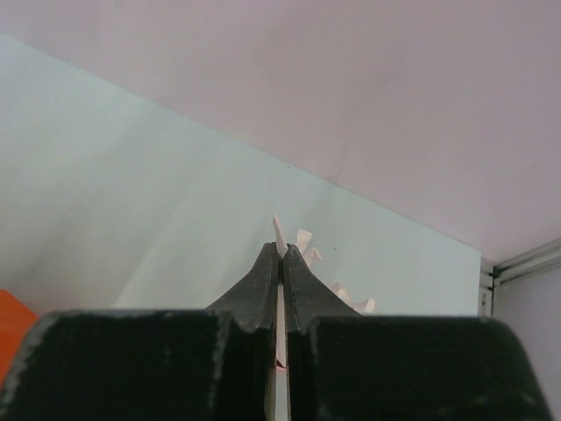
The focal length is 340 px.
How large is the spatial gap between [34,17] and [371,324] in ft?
2.469

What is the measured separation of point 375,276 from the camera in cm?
56.5

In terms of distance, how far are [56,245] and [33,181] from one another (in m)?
0.112

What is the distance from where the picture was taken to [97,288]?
462mm

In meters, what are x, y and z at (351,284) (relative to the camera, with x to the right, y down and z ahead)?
(0.107, 0.115, 0.549)

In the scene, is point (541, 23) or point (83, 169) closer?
point (541, 23)

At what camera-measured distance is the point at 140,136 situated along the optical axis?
0.586 metres

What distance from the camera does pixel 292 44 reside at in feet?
1.443

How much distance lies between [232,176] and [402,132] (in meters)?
0.283

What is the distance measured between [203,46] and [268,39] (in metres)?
0.106

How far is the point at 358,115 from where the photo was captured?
49.1 centimetres

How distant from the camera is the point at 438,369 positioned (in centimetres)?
3.1

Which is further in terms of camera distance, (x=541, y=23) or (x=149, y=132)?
(x=149, y=132)

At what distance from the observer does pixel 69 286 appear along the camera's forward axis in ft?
1.494

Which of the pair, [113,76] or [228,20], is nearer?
[228,20]

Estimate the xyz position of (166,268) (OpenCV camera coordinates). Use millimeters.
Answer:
(-170, 81, 496)

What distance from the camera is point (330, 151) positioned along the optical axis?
0.568 metres
